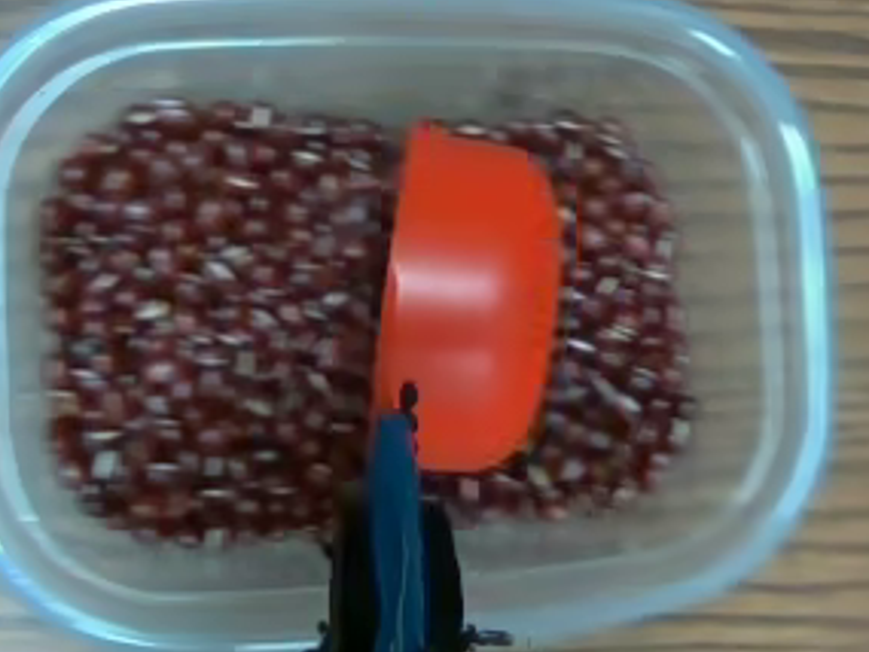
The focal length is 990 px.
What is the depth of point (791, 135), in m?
0.184
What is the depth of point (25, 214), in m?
0.179
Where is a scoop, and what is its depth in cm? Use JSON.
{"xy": [474, 251], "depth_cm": 16.0}
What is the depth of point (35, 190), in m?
0.180
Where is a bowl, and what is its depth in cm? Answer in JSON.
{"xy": [391, 44], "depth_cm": 18.2}
